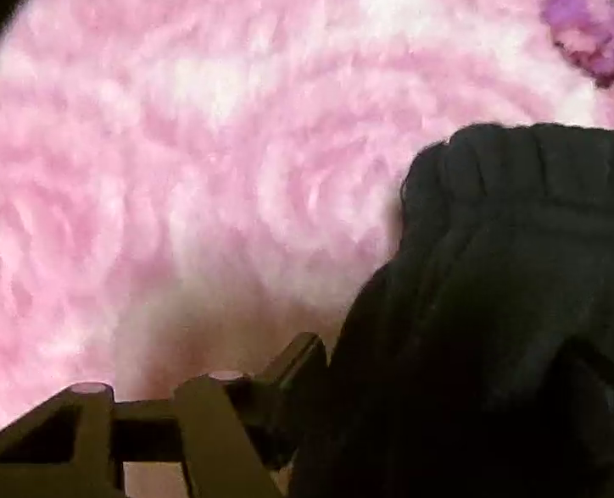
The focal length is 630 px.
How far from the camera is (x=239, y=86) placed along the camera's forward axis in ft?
0.65

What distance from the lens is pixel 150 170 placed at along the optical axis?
181 mm

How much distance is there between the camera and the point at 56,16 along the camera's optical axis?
190 millimetres

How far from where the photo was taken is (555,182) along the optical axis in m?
0.18

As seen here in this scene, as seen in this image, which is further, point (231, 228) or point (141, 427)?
point (231, 228)

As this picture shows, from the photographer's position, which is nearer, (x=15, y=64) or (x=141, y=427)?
(x=141, y=427)

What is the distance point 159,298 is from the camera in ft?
0.57

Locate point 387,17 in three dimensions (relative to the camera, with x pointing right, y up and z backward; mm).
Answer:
(27, 83, -215)

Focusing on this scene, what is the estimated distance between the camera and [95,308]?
0.17 metres

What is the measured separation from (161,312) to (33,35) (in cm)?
10.0

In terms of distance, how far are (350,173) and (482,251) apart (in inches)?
1.89

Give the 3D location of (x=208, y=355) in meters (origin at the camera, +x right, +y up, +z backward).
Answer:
(-0.028, -0.029, -0.174)

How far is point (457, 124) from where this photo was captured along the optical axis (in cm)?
20.6

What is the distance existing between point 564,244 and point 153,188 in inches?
4.88

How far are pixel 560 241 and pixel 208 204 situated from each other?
0.351 feet

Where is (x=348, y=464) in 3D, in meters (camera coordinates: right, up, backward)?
(0.009, -0.057, -0.160)

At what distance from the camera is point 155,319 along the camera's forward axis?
0.562ft

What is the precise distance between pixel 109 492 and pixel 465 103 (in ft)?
0.58

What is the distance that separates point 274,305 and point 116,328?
46mm

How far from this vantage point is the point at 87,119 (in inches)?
7.13

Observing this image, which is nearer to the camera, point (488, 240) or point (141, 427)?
point (141, 427)
